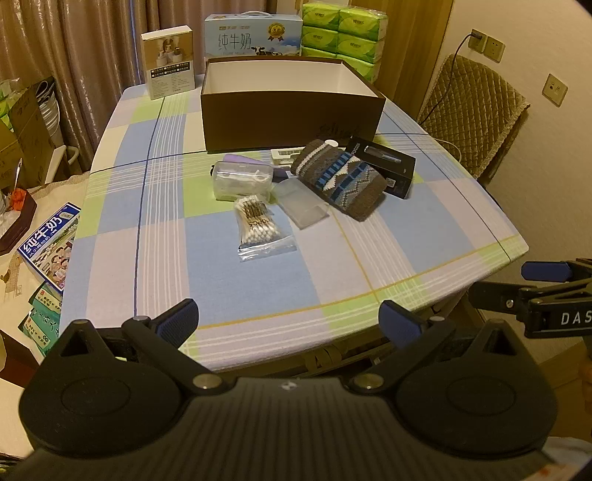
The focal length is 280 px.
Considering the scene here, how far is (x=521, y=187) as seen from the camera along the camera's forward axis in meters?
0.760

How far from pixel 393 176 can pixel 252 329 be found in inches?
12.81

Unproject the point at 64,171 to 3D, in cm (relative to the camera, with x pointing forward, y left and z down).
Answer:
(109.0, 121.4, -35.0)

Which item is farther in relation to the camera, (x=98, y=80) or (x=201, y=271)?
(x=98, y=80)

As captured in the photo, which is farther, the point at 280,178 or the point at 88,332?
the point at 280,178

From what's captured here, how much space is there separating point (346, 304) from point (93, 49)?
5.715 ft

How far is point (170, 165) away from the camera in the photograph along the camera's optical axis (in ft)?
1.510

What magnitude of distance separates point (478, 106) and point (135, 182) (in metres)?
1.120

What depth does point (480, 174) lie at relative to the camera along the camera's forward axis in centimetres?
84.0

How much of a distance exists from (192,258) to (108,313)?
0.133 m

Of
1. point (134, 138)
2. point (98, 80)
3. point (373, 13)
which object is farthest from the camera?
point (98, 80)

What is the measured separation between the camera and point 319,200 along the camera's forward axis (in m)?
0.413

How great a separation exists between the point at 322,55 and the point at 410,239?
28.51 inches

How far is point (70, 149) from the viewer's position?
4.168ft

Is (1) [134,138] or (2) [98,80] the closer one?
(1) [134,138]

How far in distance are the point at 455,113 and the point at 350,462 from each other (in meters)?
1.205

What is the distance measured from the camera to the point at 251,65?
0.574 meters

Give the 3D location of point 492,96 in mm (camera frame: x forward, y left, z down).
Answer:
(708, -743, -512)

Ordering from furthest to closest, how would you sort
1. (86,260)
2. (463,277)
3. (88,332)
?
1. (463,277)
2. (86,260)
3. (88,332)

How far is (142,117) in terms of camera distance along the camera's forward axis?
56.3 centimetres

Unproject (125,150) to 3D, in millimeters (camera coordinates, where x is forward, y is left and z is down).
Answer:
(481, 339, -178)

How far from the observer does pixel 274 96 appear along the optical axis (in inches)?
16.65

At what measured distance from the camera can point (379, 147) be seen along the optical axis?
0.474m
